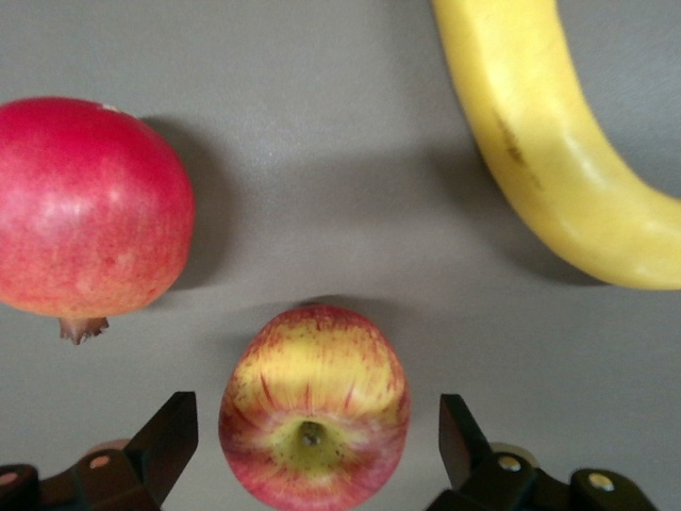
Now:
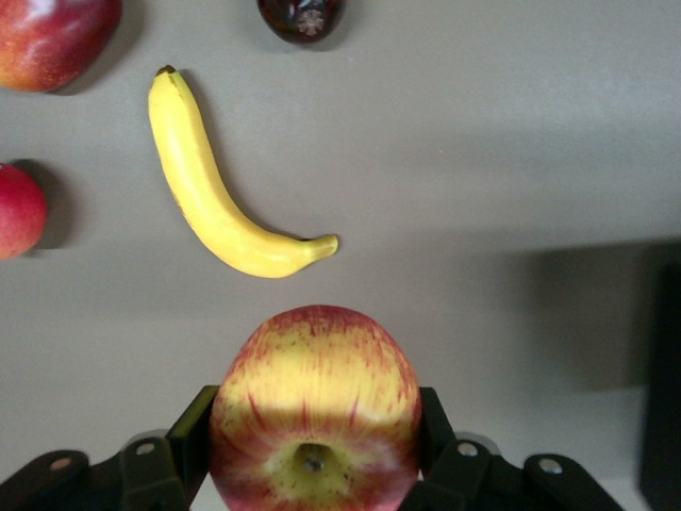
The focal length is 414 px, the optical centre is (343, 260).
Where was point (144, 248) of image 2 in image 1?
[370, 266]
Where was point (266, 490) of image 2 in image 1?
moved
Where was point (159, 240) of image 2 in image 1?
[400, 246]
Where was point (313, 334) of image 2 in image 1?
moved
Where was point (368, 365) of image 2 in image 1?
moved
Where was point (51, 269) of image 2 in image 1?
[190, 328]
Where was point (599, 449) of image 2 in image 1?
out of view
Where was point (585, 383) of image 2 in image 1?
out of view
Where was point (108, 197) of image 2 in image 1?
[301, 173]
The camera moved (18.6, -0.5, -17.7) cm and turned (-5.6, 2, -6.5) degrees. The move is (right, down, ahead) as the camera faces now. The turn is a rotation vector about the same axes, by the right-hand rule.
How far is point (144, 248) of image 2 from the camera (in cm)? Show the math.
In image 1: (370, 266)
Lens distortion: small
Corrected for the turn = (370, 266) rotated by (5.6, -2, 6.5) degrees = (357, 228)
Disparity in x = 357 − 144 = 213 px
Pixels from centre = 357 − 343 = 14 px
Depth = (focal length × move right − pixels from centre × move ahead) ÷ disparity = (414 × 18.6 − 14 × (-17.7)) ÷ 213 = (7700.4 − (-247.8)) ÷ 213 = 7948.2 ÷ 213 = 37.3 cm
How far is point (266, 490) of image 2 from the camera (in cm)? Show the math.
In image 1: it moved, so can't triangulate
Estimated depth ≈ 12.3 cm
